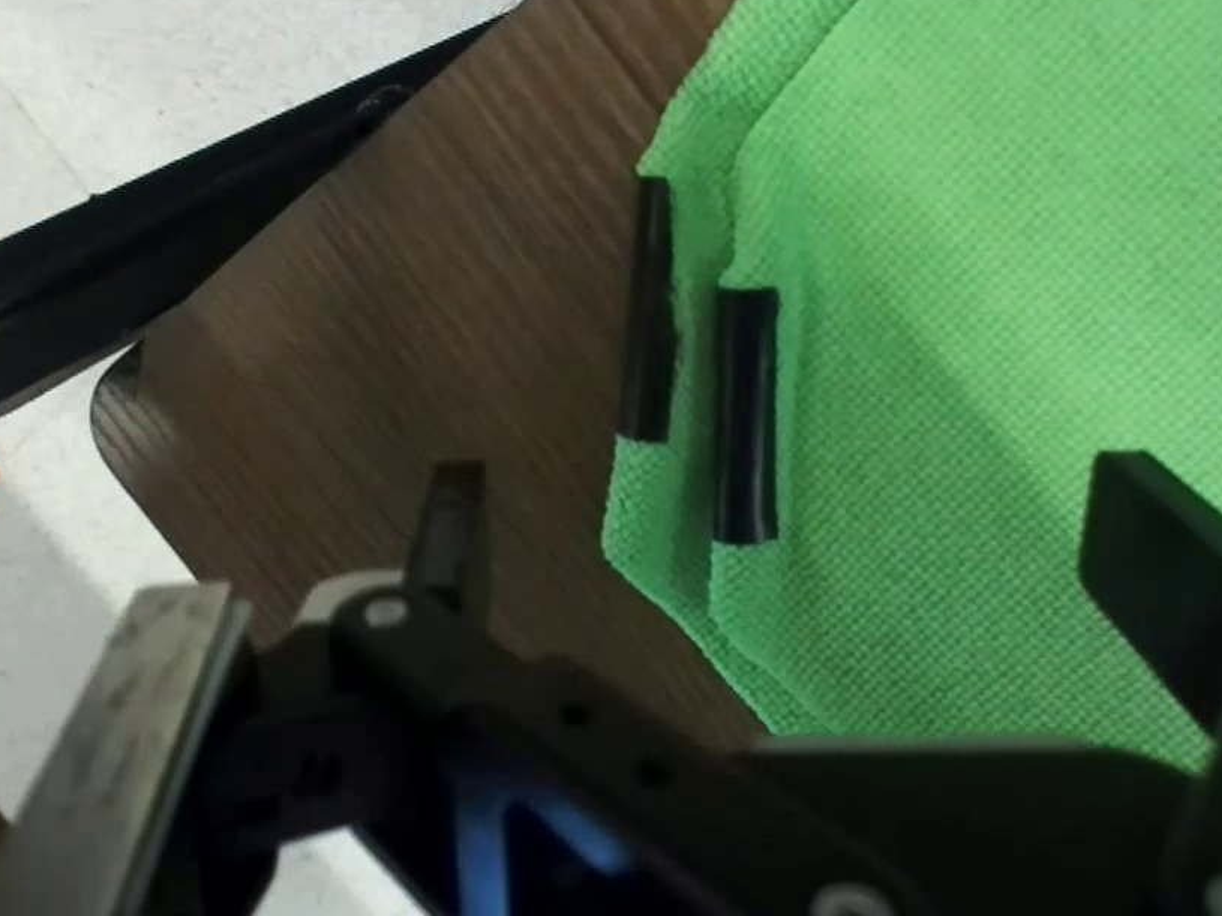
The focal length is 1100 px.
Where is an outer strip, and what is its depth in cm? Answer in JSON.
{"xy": [648, 309], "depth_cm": 20.2}
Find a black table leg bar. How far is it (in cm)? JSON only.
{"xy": [23, 242], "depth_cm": 21.7}
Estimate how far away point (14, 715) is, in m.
1.223
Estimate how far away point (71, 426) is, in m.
1.120
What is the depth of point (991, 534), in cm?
20.0
